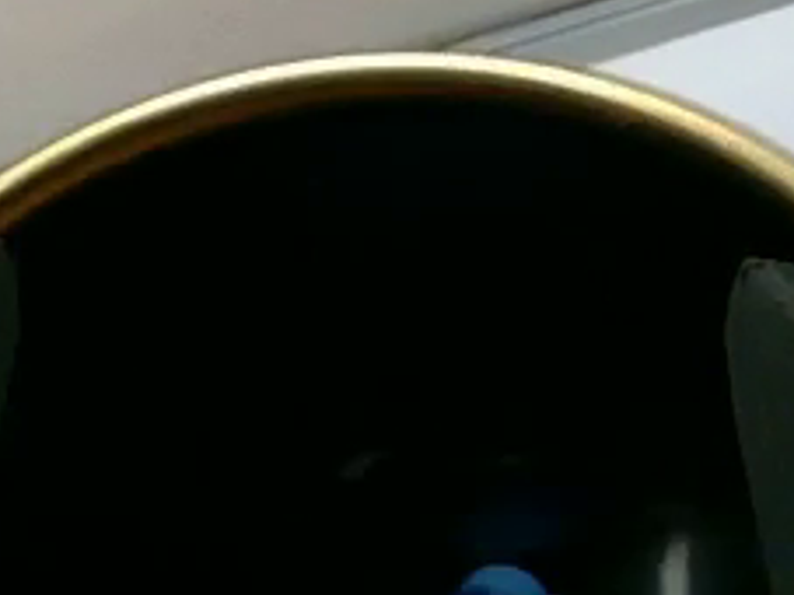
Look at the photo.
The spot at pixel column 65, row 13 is 7.2 cm above the tabletop.
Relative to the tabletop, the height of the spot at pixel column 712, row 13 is 0.0 cm.
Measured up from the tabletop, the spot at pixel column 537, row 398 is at 17.2 cm.
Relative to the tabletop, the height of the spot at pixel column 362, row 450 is 15.3 cm.
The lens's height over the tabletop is 45.3 cm.
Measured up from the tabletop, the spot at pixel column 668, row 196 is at 24.3 cm.
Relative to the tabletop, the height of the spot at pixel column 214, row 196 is 24.0 cm.
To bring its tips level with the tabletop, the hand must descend 33.4 cm.
